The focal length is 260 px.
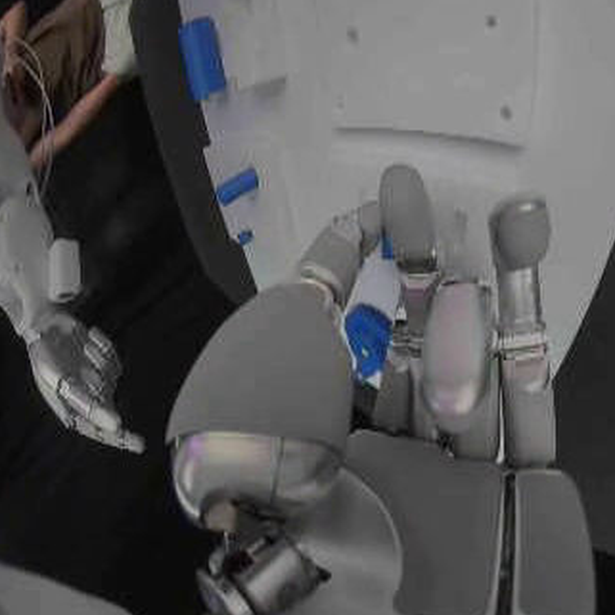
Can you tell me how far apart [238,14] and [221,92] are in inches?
4.12

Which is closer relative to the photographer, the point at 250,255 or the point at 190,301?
the point at 250,255

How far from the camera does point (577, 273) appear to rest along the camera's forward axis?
7.8 centimetres

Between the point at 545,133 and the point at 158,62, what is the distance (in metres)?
0.523

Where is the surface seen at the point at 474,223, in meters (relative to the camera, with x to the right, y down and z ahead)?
(0.079, -0.032, 0.105)

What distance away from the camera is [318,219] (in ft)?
0.683

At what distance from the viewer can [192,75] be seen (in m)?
0.192

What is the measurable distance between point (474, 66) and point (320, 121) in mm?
104

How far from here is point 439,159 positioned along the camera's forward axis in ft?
0.358

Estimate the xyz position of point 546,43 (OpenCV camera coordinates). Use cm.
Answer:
(8.3, -7.9, 4.7)

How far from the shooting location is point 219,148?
258 mm

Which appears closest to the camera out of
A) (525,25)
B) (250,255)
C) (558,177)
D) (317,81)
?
(525,25)

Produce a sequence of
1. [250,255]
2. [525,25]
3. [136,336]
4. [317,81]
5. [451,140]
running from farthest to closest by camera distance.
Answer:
[136,336] → [250,255] → [317,81] → [451,140] → [525,25]

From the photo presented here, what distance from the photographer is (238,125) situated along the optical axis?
0.757 ft

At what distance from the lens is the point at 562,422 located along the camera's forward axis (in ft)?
0.420

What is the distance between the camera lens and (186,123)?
1.137ft

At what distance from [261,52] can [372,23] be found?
0.082m

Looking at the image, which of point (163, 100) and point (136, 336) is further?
point (136, 336)

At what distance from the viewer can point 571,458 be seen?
0.437 feet

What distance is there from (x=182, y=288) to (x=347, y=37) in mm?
1419

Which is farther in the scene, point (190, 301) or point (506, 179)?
point (190, 301)

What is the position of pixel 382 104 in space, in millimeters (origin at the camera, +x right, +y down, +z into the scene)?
(34, -81, 110)
